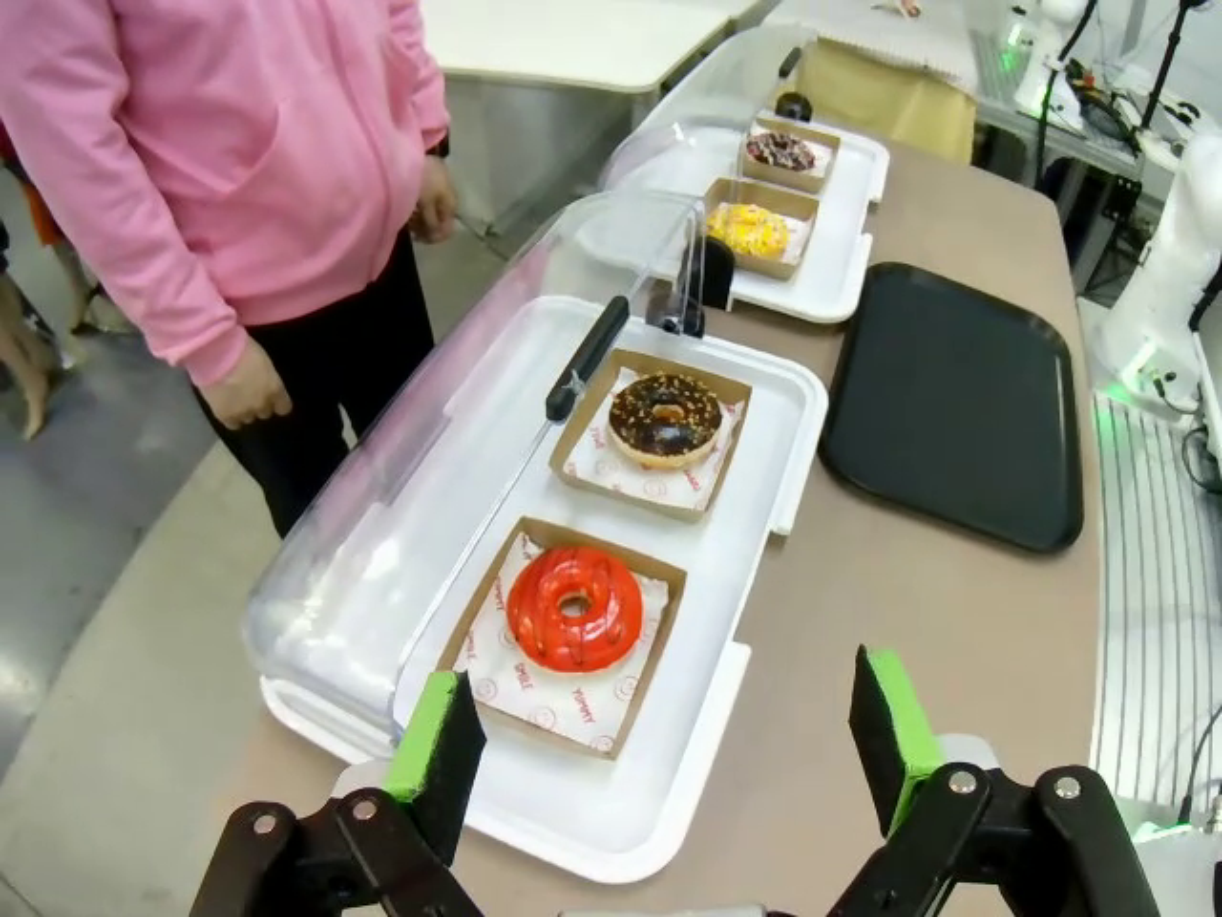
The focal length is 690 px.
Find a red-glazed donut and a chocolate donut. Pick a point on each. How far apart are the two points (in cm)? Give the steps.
Red-glazed donut: at (587, 640), depth: about 44.4 cm
Chocolate donut: at (663, 425), depth: about 55.7 cm
Gap across the image: about 16.3 cm
Depth gap = 55.7 - 44.4 = 11.3 cm
Total distance = sqrt(gap across the image^2 + depth gap^2) = sqrt(16.3^2 + 11.3^2) = 19.8 cm
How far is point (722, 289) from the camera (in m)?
0.665
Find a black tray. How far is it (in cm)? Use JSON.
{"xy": [951, 419], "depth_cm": 60.9}
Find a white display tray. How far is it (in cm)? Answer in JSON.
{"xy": [596, 816], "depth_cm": 40.9}
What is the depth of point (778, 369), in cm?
60.7
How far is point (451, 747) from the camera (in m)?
0.128
